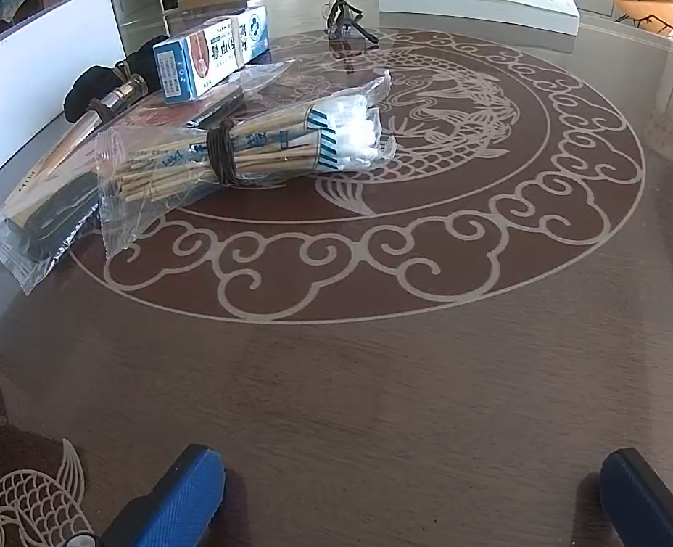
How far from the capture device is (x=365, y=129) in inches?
7.51

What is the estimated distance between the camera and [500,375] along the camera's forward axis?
12.7 cm

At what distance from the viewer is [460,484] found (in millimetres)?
106

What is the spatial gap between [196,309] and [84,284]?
2.70 inches

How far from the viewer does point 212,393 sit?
13.7 cm

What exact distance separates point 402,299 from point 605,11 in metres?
2.89

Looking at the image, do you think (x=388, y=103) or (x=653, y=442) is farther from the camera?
(x=388, y=103)

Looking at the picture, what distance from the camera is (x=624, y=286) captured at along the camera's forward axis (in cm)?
14.4

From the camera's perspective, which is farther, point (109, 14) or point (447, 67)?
point (109, 14)

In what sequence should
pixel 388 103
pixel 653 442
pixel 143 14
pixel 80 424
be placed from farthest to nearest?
pixel 143 14 > pixel 388 103 > pixel 80 424 > pixel 653 442

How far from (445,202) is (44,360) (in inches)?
7.27

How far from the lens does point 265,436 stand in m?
0.12

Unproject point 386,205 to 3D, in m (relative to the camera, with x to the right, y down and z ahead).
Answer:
(0.021, -0.029, 0.189)

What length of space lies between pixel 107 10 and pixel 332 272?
419mm

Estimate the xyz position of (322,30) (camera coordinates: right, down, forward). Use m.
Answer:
(-0.022, -0.236, 0.392)

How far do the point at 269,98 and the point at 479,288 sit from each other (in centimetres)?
20.4

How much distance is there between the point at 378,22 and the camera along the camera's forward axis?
0.40 meters

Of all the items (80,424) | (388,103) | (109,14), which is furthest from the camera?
(109,14)

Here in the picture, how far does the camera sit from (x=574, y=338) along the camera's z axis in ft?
0.43

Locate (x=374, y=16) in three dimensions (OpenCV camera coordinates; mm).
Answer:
(29, -274, 420)

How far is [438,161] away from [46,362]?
0.20m

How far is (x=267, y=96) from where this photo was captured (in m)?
0.29
